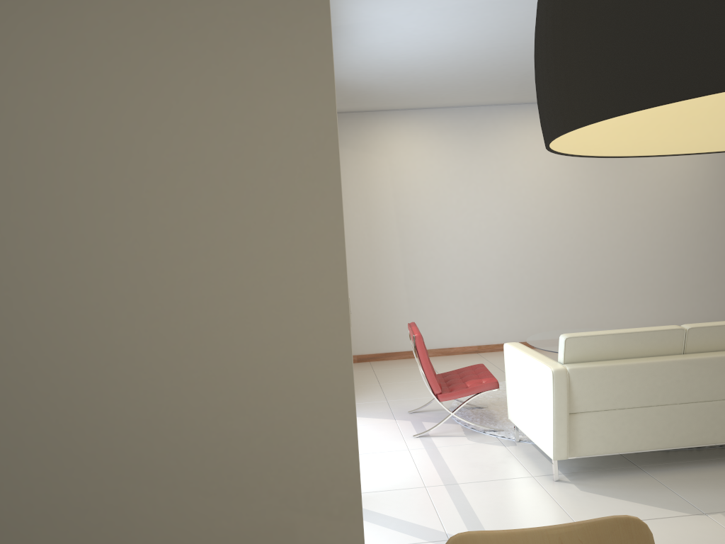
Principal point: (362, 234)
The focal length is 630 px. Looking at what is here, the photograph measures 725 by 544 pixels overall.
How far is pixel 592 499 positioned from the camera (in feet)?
11.9

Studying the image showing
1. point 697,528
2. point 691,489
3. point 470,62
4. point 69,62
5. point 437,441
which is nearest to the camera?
point 69,62

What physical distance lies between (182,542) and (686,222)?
8013 millimetres

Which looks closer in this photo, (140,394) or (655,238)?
(140,394)

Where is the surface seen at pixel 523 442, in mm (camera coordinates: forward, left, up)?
(4666, -1199, -1543)

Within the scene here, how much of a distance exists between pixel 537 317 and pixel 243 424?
261 inches

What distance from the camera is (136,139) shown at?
2092 millimetres

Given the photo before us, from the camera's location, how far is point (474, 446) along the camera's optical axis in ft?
15.2

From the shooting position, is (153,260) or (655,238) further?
(655,238)

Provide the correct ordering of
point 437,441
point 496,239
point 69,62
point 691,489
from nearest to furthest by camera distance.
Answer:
point 69,62
point 691,489
point 437,441
point 496,239

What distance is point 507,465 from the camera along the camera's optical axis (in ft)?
13.9

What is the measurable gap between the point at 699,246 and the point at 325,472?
25.4 feet

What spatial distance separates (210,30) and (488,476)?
327 centimetres

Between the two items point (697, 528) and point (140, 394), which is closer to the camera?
point (140, 394)

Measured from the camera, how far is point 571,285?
8202 mm

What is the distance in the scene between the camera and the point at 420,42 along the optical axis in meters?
5.24

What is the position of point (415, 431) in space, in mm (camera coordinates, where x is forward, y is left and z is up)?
(5074, -433, -1592)

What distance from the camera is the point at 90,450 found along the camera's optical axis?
2076 mm

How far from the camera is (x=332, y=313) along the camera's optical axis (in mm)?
2139

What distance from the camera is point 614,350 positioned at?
12.7ft

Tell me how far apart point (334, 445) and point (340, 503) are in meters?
0.20

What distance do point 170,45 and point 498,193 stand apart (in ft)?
21.3

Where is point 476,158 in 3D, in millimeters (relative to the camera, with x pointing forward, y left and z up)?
(8113, -1471, 992)
